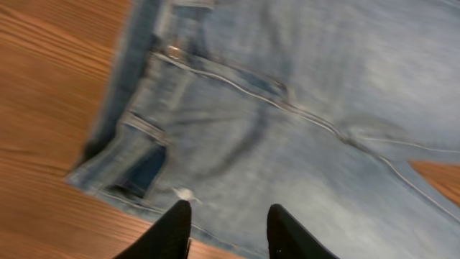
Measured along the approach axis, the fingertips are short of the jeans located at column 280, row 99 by 9.1 in.
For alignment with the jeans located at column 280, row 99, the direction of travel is right.
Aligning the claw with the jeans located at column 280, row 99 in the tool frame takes 2.7 in to the right and 1.2 in down.
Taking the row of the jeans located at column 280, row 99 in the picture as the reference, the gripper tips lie below it.
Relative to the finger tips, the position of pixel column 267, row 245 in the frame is lower.
